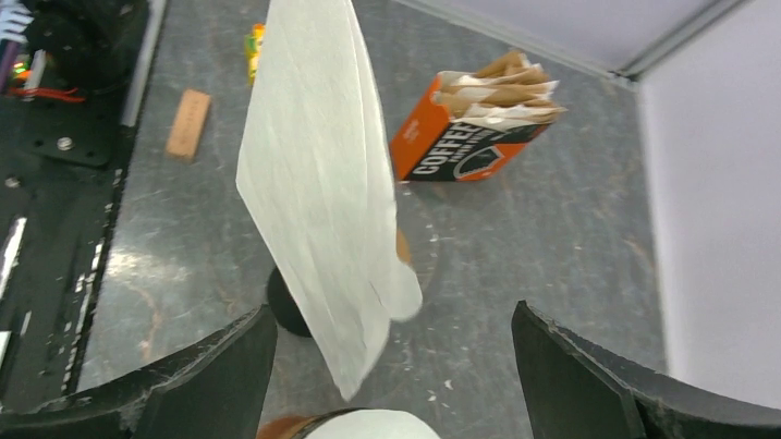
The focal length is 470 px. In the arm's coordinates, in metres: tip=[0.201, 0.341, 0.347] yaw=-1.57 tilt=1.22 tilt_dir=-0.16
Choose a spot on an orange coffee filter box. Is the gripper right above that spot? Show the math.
Orange coffee filter box: pixel (473, 124)
Spot straight below the gripper: (255, 375)
Error right in the image ≈ 0.164 m
Error up in the image ≈ 0.233 m
Image right, in the arm's axes = (cos(yaw), sin(yaw)) = (cos(-1.57), sin(-1.57)) = (0.001, -1.000)
Image up, in the arm's axes = (-sin(yaw), cos(yaw)) = (1.000, 0.001)
Move = error right · image right + error up · image up = 0.164 · (0.001, -1.000) + 0.233 · (1.000, 0.001) = (0.233, -0.164) m
Goal = tip + move = (0.201, 0.341) + (0.233, -0.164) = (0.434, 0.177) m
Distance to move = √(0.233² + (-0.164)²) = 0.285 m
Lined up (within 0.02 m)? 0.285 ≥ 0.02, so no
